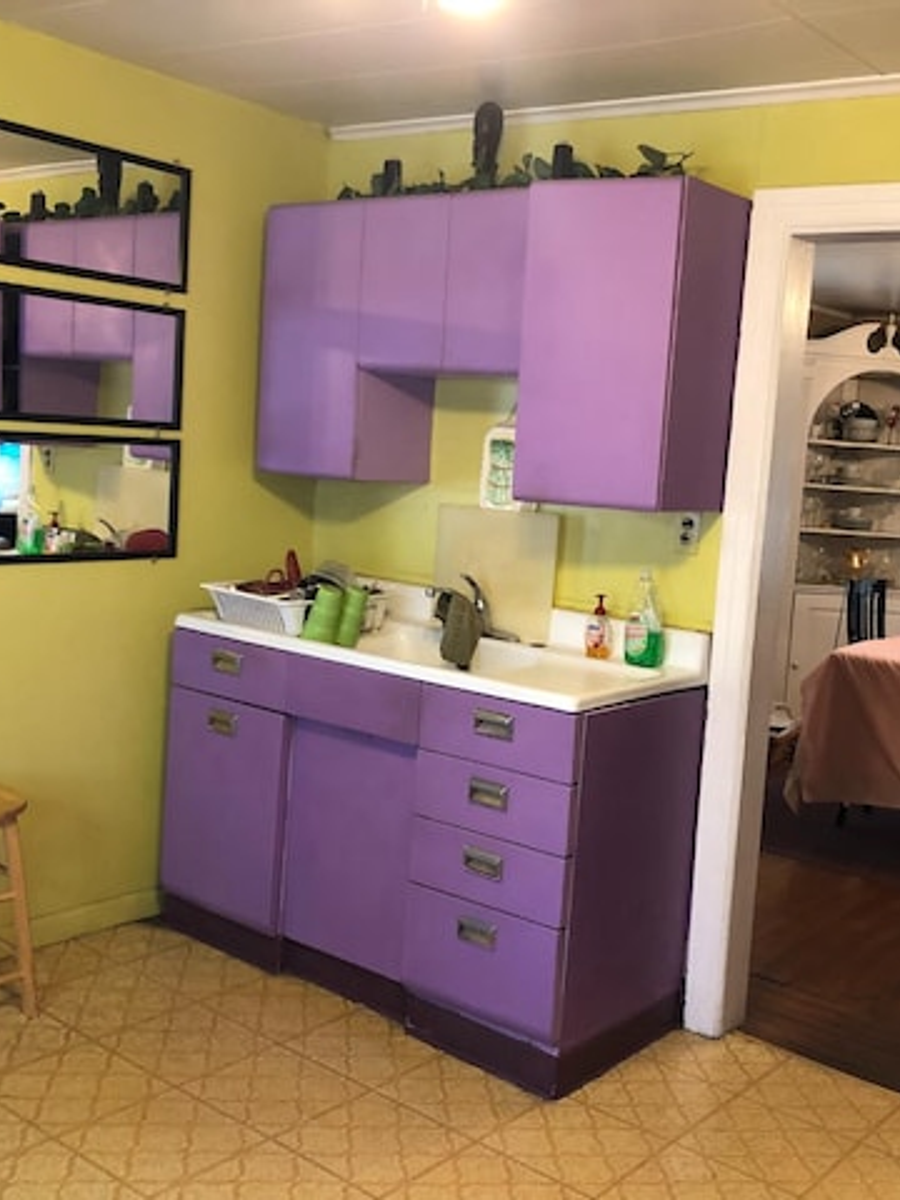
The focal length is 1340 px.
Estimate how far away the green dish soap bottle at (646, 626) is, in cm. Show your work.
Edges: (644, 572), (644, 668)
Physical span ≈ 24.1 cm
Span in the image = 668 − 572 = 96 px
Distance = focal length × physical span / span in the image = 1340 × 24.1 / 96 = 336.4 cm
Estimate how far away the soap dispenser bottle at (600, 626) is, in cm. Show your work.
Edges: (598, 593), (598, 658)
Physical span ≈ 17.1 cm
Span in the image = 658 − 593 = 65 px
Distance = focal length × physical span / span in the image = 1340 × 17.1 / 65 = 352.5 cm
